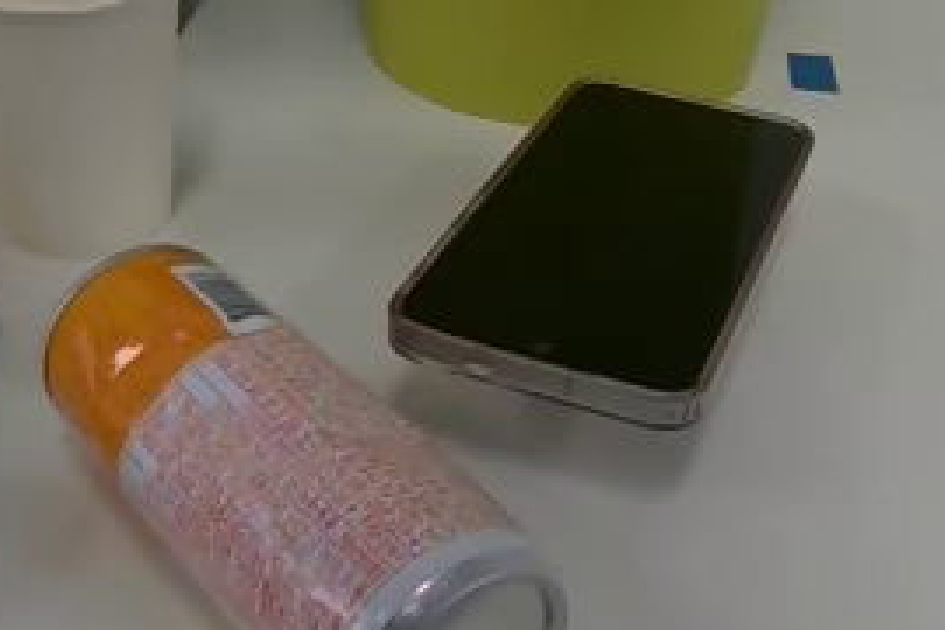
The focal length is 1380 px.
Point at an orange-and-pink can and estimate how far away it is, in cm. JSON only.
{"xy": [351, 551], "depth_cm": 24.9}
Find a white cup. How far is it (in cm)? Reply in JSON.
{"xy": [68, 61], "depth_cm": 36.7}
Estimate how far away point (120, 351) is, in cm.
29.8
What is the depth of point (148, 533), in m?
0.319
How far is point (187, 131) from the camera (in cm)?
48.6
